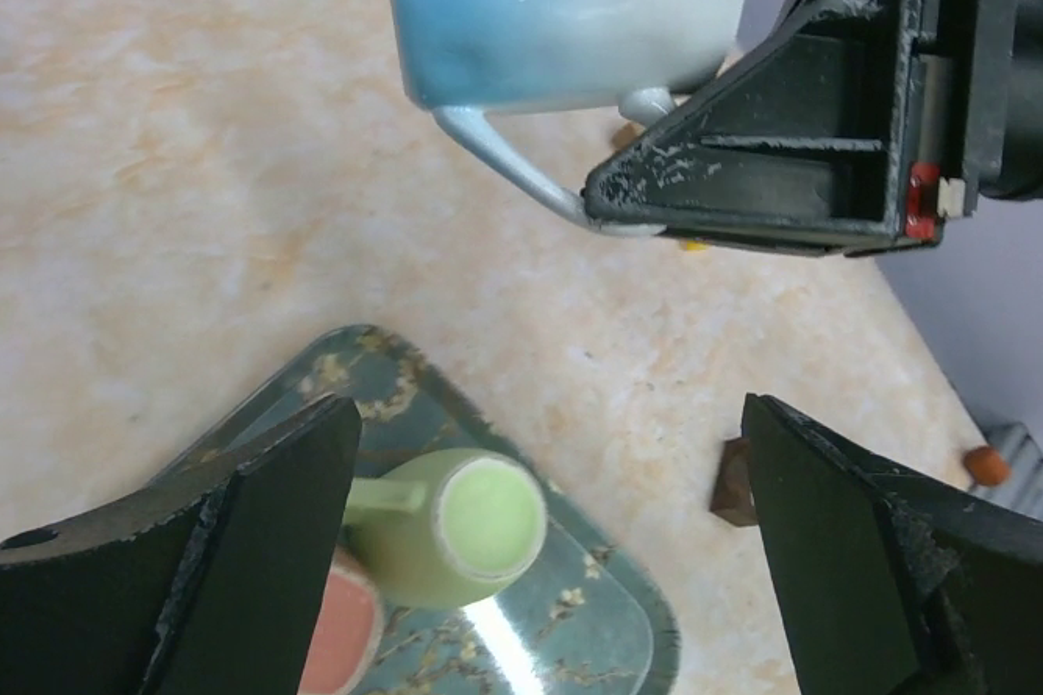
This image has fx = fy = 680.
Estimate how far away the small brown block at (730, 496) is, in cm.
50.6
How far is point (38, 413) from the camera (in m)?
0.330
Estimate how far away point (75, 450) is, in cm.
33.3
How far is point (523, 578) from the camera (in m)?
0.414
